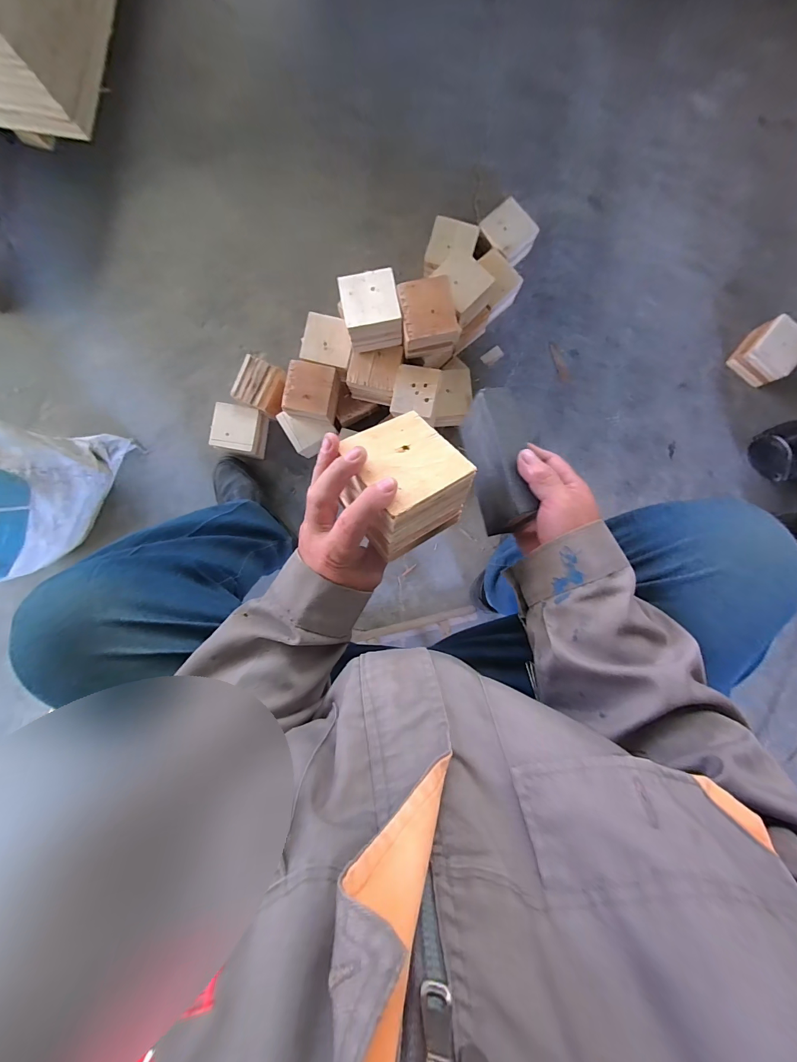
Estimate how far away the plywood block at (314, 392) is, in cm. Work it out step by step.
Edge pixels: (317, 363), (307, 418)
Actual size ≈ 10.9 cm
Size in pixels = sqrt((317 - 307)^2 + (418 - 363)^2) = 56 px
Focal length ≈ 370 px
Depth = focal length * actual size / size in pixels = 370 * 10.9 / 56 = 72.0 cm
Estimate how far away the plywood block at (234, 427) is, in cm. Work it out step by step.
Edge pixels: (210, 426), (267, 436)
Actual size ≈ 12.5 cm
Size in pixels = sqrt((267 - 210)^2 + (436 - 426)^2) = 58 px
Depth = focal length * actual size / size in pixels = 370 * 12.5 / 58 = 79.7 cm
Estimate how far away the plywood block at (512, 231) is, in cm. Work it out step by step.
Edge pixels: (491, 211), (528, 253)
Actual size ≈ 11.7 cm
Size in pixels = sqrt((528 - 491)^2 + (253 - 211)^2) = 56 px
Depth = focal length * actual size / size in pixels = 370 * 11.7 / 56 = 77.3 cm
